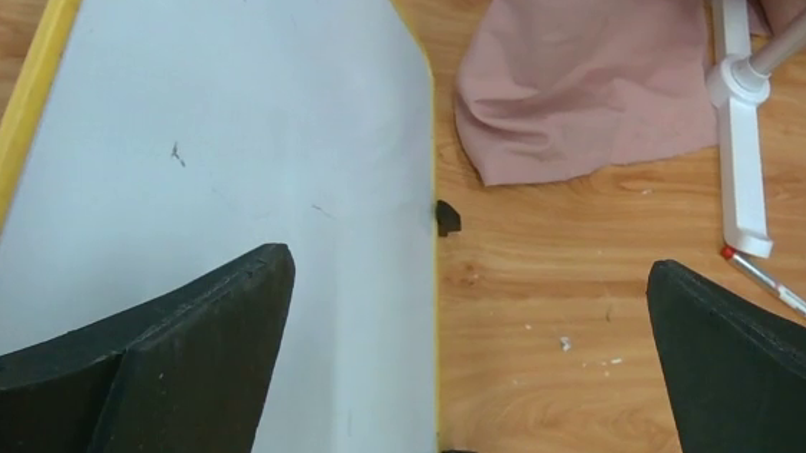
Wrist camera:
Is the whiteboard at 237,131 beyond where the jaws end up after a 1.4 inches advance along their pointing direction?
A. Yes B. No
A. Yes
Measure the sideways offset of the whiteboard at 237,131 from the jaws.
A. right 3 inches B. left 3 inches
B. left 3 inches
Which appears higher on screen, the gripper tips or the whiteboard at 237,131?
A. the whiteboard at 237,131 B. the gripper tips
A. the whiteboard at 237,131
